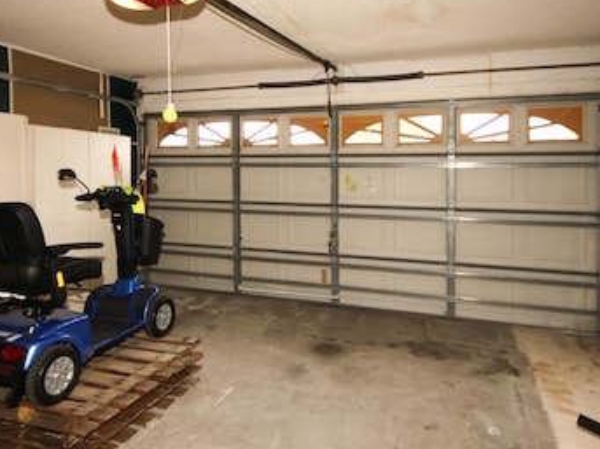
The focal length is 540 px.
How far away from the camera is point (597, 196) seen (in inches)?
243

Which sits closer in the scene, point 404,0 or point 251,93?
point 404,0

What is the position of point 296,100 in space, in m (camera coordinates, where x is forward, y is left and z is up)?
(7.18, 0.08, 1.58)

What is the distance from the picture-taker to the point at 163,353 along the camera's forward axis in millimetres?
3911

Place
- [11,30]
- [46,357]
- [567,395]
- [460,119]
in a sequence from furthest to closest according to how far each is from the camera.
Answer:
[460,119] > [11,30] > [567,395] > [46,357]

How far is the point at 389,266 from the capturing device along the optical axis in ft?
22.4

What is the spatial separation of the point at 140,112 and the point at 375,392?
221 inches

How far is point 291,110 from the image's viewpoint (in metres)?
7.19

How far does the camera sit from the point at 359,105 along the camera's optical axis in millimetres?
6904

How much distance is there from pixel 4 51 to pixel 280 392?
15.2 ft

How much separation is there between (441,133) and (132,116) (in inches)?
169

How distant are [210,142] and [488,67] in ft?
11.7

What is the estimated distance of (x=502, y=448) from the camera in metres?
3.27

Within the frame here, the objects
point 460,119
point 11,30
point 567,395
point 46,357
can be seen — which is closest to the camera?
point 46,357

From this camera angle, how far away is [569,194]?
6231 mm

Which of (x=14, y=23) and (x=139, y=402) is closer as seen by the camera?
(x=139, y=402)

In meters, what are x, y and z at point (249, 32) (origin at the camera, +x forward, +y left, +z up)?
(5.33, 0.51, 1.83)

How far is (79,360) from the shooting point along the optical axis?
130 inches

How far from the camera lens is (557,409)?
154 inches

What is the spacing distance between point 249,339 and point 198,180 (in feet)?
10.1

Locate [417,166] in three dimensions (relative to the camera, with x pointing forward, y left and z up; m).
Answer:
(6.69, -1.35, 0.66)

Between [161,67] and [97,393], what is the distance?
16.5 feet

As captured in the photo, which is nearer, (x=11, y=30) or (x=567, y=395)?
(x=567, y=395)
